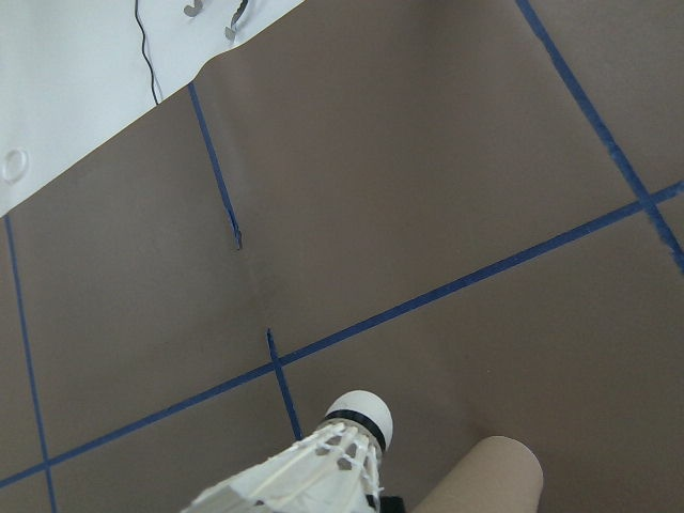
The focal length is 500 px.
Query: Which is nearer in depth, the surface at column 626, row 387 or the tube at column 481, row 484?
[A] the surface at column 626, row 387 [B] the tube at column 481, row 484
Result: B
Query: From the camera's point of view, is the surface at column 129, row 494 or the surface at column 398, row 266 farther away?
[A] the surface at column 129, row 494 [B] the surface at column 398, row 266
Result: A
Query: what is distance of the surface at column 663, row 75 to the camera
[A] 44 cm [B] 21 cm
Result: A
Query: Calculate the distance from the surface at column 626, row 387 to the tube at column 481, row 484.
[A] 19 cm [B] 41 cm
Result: A
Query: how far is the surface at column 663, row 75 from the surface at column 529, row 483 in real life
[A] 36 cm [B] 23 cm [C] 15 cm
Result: A
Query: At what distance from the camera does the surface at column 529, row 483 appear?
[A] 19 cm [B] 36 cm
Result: B
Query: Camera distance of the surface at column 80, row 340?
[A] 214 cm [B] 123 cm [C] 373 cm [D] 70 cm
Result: D
